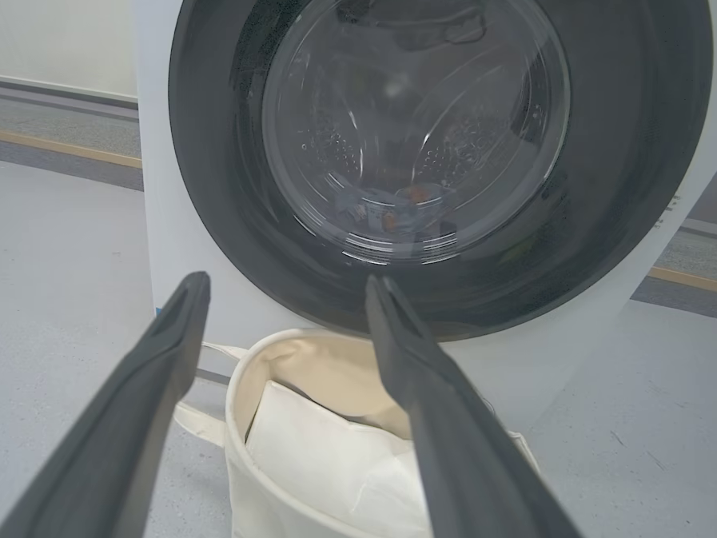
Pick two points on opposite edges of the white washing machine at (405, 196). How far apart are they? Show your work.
Physical size ≈ 60.9 cm
Edge pixels: (145, 196), (698, 196)
Apparent size = 698 − 145 = 553 px
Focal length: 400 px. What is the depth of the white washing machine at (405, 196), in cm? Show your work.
Depth = focal length × physical size ÷ apparent size = 400 × 60.9 ÷ 553 = 44.1 cm
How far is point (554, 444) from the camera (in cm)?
64.9
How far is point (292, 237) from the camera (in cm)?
47.1
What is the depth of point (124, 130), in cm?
146.1
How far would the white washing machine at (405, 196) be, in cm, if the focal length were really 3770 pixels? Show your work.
Depth = focal length × physical size ÷ apparent size = 3770 × 60.9 ÷ 553 = 415.2 cm
